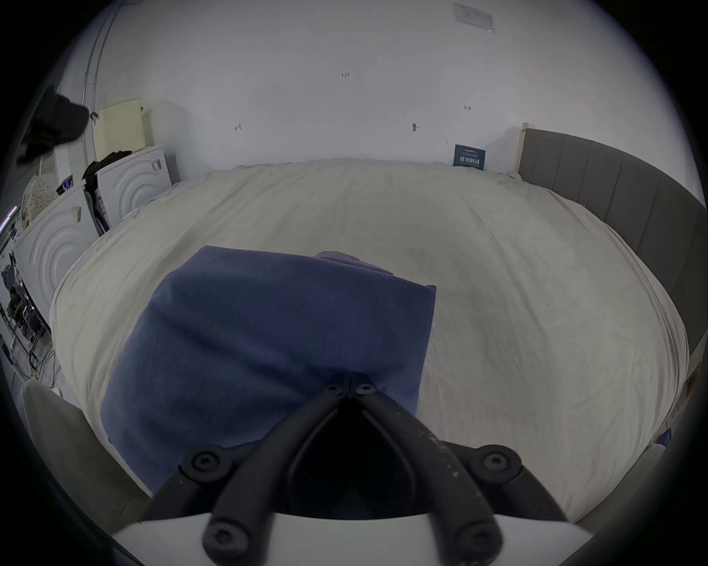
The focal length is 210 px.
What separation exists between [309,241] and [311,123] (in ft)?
3.279

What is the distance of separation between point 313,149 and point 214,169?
28.03 inches

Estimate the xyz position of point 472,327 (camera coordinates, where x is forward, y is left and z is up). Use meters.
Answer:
(0.149, -0.095, -0.035)

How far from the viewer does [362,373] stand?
0.102 meters

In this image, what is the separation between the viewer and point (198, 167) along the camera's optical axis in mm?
1024

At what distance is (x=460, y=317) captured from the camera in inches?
6.19

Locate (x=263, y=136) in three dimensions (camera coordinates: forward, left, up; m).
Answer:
(0.907, 0.505, 0.821)

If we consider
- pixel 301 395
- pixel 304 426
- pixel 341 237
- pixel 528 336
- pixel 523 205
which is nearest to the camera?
pixel 304 426

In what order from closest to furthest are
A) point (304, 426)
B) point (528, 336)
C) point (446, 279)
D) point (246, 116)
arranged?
point (304, 426)
point (528, 336)
point (446, 279)
point (246, 116)

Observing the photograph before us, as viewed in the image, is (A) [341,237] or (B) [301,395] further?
(A) [341,237]

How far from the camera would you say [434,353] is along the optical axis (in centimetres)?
13.5

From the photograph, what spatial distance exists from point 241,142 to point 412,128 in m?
0.954

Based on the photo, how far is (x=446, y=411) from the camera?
10.7 cm

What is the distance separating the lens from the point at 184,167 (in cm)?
101.8

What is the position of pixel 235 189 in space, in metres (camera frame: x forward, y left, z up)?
(0.463, 0.315, 0.251)

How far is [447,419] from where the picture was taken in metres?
0.103

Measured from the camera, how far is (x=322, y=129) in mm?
875

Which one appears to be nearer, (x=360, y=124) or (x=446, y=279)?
(x=446, y=279)

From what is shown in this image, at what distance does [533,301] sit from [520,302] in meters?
0.019

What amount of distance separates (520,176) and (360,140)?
83.3 cm

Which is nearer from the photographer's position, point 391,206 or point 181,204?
point 391,206

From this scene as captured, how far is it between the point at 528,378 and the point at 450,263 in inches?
5.49

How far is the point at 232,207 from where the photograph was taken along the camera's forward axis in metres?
0.353
